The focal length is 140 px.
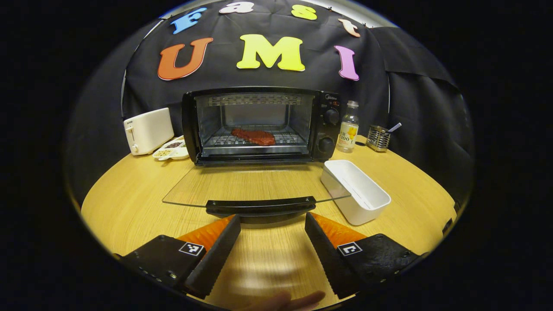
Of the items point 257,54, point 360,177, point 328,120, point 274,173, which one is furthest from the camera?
point 257,54

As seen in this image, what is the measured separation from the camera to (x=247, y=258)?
11.7cm

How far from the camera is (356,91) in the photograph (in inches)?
24.31

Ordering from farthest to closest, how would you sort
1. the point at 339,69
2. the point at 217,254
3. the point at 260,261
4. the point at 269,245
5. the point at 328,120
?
the point at 339,69, the point at 328,120, the point at 269,245, the point at 260,261, the point at 217,254

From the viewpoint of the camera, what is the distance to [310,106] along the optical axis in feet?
0.840

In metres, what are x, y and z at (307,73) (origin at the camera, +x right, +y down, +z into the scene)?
(0.167, -0.480, 0.554)

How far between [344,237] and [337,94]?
28.1cm

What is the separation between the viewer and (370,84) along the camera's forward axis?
59.5cm

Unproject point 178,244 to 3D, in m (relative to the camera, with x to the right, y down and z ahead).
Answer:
(-0.066, 0.068, 0.058)

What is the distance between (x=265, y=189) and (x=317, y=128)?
17.4 centimetres

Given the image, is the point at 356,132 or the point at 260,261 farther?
the point at 356,132

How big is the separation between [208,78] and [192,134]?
1.457 feet

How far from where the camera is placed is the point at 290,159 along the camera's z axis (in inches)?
12.06

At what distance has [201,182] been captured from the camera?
0.831 feet

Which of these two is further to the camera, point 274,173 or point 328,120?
point 274,173

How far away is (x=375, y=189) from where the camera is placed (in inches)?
6.88

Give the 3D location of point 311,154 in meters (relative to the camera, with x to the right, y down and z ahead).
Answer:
(0.084, -0.009, 0.307)

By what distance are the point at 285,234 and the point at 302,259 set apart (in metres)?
0.048

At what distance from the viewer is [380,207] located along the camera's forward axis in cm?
13.3

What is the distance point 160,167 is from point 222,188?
22.8 cm

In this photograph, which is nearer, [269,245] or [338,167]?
[269,245]

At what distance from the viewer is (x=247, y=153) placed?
297 mm

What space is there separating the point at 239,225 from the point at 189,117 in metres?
0.242
